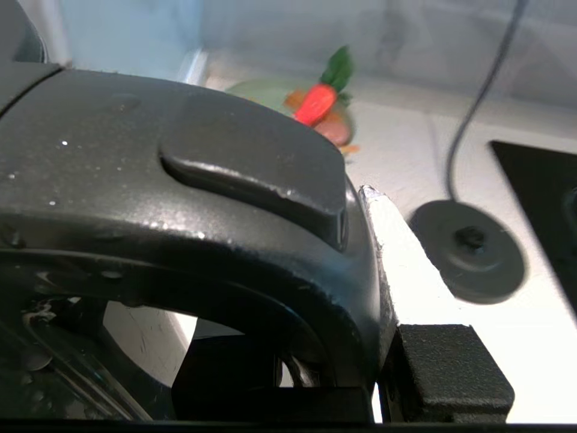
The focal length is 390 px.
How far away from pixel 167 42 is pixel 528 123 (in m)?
0.606

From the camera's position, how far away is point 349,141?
540 millimetres

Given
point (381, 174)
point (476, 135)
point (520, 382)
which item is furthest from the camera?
point (476, 135)

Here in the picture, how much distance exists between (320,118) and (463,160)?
23.2 centimetres

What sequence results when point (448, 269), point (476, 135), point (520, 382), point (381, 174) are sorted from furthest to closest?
1. point (476, 135)
2. point (381, 174)
3. point (448, 269)
4. point (520, 382)

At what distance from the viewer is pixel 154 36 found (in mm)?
368

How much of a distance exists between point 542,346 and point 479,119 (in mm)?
415

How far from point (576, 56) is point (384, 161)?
0.362 metres

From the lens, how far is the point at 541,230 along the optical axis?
51.1cm

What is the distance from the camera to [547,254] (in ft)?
1.586

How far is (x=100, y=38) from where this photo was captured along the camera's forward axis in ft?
0.801

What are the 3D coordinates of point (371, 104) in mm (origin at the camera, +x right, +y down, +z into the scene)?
(140, -187, 659)

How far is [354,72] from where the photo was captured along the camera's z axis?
0.647m

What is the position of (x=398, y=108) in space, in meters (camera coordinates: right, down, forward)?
(0.187, -0.182, 0.664)

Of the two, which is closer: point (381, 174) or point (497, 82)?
point (381, 174)

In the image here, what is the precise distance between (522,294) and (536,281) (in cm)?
3.4

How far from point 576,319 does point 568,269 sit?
0.241 feet

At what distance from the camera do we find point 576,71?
2.081ft

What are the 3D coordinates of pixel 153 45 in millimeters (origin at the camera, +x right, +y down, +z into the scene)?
(-127, -161, 366)

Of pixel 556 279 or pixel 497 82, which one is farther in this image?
pixel 497 82

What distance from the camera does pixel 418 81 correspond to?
0.657 m

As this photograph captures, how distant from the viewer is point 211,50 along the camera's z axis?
628 millimetres

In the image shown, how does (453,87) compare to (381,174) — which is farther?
(453,87)
